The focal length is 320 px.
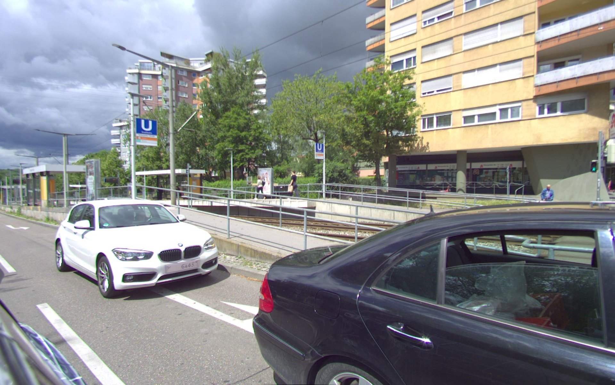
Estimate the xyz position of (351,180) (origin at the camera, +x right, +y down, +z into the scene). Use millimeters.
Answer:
(4622, -976, 30431)

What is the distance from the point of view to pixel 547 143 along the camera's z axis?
21.1 metres

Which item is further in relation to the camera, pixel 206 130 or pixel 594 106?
pixel 206 130

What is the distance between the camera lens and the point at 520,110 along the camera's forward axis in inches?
858

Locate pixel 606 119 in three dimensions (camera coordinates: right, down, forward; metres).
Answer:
(17.76, -4.10, 18.71)

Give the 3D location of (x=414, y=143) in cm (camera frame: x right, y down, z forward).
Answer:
(945, -390, 2700)

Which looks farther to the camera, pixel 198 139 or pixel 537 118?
pixel 198 139

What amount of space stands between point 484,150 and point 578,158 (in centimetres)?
613

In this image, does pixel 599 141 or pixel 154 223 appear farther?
pixel 599 141

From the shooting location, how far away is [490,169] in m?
26.9

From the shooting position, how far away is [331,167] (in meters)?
30.4

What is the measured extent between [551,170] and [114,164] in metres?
76.0

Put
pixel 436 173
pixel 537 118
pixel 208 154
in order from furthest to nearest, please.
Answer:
1. pixel 208 154
2. pixel 436 173
3. pixel 537 118

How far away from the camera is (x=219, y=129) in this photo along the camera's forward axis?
183 feet

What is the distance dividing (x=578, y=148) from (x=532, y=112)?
137 inches

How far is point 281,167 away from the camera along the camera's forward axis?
5357cm

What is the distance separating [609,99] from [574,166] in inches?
167

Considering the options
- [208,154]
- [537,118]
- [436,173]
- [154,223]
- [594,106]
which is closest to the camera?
[154,223]

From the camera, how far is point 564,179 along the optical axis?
21.1m

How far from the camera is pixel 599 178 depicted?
767 inches

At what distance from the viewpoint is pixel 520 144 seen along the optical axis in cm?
2171

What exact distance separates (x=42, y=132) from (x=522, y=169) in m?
51.5

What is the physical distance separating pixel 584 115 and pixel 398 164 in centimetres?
1439
